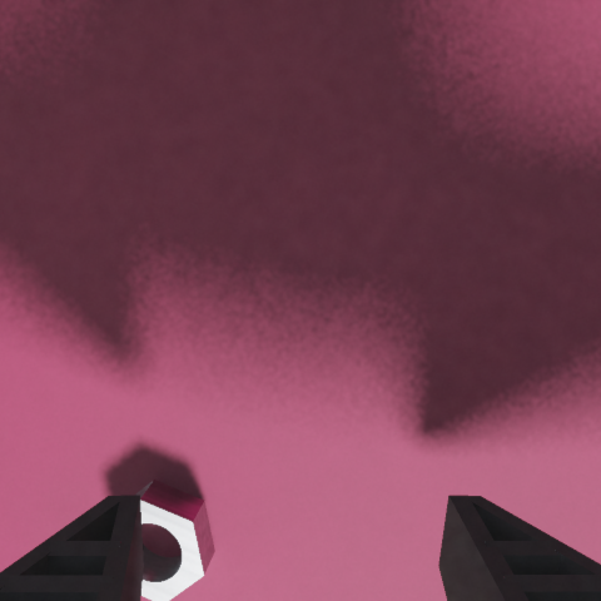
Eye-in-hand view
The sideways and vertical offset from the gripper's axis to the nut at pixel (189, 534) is fifteen millimetres left and thirteen millimetres down.
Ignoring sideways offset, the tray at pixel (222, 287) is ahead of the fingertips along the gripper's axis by thirty-one millimetres.
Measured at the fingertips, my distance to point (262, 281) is thirty-nine millimetres.
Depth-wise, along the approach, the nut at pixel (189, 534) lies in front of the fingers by fourteen millimetres.
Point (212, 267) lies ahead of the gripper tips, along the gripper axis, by thirty-two millimetres.
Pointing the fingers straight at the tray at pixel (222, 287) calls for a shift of ten millimetres left and twenty-three millimetres up.
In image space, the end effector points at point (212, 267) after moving up.
